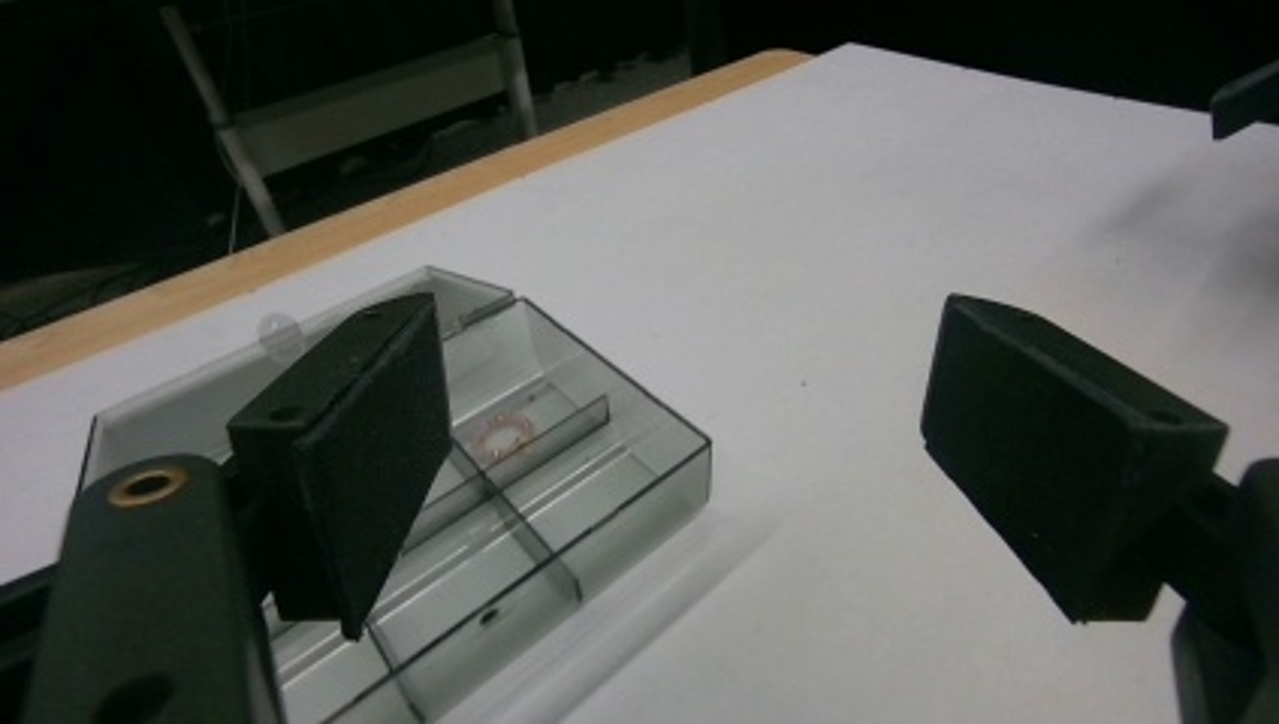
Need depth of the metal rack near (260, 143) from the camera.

About 1510mm

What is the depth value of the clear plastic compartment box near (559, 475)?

About 274mm

